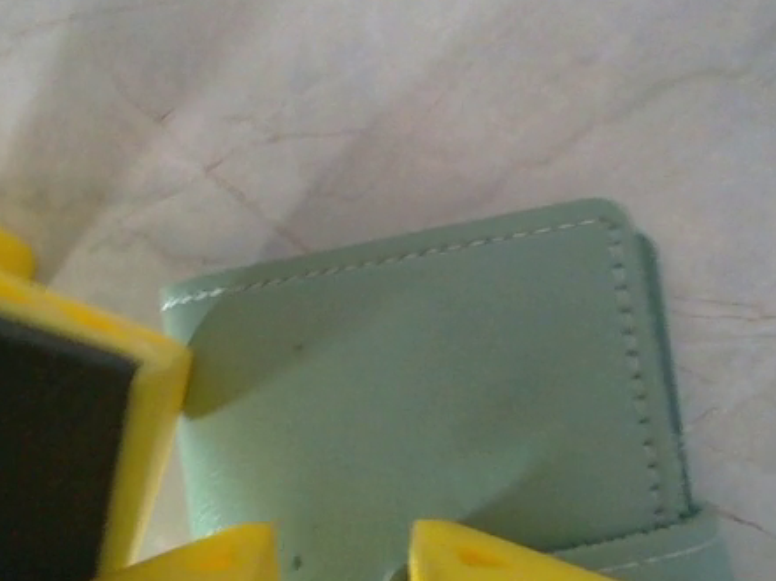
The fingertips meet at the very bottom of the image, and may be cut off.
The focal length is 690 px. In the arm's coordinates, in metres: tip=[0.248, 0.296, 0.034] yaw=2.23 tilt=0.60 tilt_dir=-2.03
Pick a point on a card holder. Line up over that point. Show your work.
Card holder: at (446, 367)
Spot straight below the gripper: (352, 549)
Error right in the image: about 0.015 m
Error up in the image: about 0.025 m
Image right, in the arm's axes = (cos(yaw), sin(yaw)) = (cos(2.23), sin(2.23)) = (-0.612, 0.790)
Image up, in the arm's axes = (-sin(yaw), cos(yaw)) = (-0.790, -0.612)
Move = error right * image right + error up * image up = 0.015 * (-0.612, 0.790) + 0.025 * (-0.790, -0.612) = (-0.029, -0.003) m
Target = tip + move = (0.248, 0.296) + (-0.029, -0.003) = (0.219, 0.293) m
Length of the move = sqrt((-0.029)^2 + (-0.003)^2) = 0.029 m
Lined up to begin with (within 0.02 m)? 0.029 >= 0.02, so no
